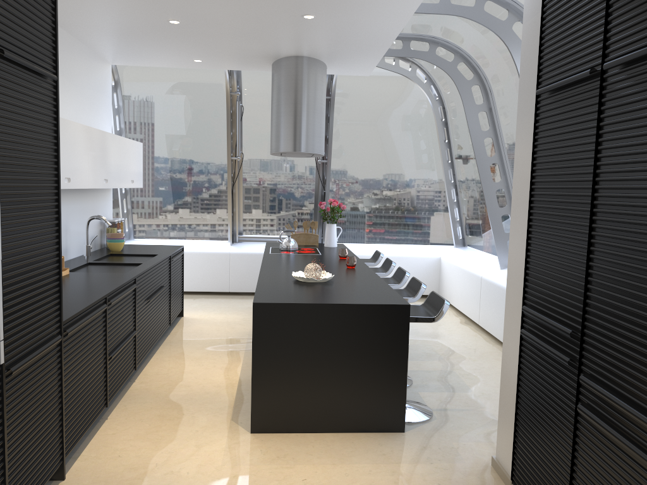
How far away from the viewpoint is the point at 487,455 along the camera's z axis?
11.1ft

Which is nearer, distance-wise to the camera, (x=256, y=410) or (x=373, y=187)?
(x=256, y=410)

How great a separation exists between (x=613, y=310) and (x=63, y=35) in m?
4.87

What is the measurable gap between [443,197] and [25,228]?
6746 millimetres

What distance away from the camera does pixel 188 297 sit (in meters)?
7.81

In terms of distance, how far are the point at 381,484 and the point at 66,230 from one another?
3650 mm

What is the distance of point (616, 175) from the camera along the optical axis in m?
2.10

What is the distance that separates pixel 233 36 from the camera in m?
5.00

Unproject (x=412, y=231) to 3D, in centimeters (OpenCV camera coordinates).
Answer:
(137, -17, 860)

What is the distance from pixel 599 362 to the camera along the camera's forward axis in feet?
7.13

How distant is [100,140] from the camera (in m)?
4.93

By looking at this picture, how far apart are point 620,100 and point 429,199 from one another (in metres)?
6.36

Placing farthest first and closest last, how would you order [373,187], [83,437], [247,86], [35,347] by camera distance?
[373,187] → [247,86] → [83,437] → [35,347]

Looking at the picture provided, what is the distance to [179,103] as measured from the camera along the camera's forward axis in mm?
7668

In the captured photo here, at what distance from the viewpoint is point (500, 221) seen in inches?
251

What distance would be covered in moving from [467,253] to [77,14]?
558 cm

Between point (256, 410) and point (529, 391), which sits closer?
point (529, 391)

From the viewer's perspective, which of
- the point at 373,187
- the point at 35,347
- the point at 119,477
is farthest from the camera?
the point at 373,187

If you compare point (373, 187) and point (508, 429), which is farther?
point (373, 187)

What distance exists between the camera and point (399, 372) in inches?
143

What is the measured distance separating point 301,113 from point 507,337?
341cm

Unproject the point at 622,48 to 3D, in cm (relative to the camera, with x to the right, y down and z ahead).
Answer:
(111, -72, 209)

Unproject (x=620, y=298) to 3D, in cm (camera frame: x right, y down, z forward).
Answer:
(109, 20, 205)
